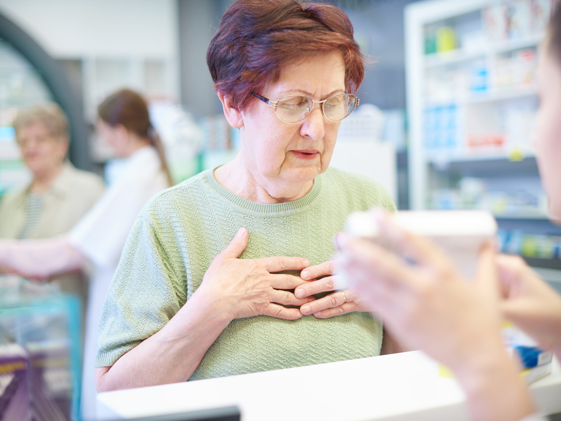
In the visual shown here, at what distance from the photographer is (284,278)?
1192 millimetres

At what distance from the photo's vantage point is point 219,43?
1.21 m

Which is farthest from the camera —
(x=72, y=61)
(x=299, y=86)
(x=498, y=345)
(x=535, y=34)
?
(x=72, y=61)

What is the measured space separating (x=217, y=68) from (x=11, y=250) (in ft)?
5.01

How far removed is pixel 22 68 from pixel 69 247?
452 centimetres

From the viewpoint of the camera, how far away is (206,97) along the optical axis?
739 cm

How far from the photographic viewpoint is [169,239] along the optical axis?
3.94 ft

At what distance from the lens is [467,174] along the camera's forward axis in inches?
197

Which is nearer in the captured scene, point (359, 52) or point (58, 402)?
point (58, 402)

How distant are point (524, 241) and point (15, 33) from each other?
5.50 m

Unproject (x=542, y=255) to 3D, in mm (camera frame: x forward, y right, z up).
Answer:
(4221, 2267, -391)

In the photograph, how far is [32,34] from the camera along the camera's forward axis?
5.39 meters

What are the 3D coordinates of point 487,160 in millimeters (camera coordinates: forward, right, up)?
(4512, 1915, 461)

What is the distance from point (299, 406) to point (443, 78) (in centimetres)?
468

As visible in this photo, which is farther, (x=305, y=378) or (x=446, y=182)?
(x=446, y=182)

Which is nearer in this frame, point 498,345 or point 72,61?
point 498,345

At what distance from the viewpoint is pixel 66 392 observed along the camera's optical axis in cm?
112

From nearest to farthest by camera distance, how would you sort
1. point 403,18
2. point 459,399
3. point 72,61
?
point 459,399, point 403,18, point 72,61

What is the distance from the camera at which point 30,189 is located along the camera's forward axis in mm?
2972

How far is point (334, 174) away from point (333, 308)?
0.45 m

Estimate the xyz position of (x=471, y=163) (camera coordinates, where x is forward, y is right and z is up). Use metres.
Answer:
(4.64, 1.82, 0.45)

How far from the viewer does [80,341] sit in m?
1.90

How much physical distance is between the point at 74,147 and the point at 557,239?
501 centimetres
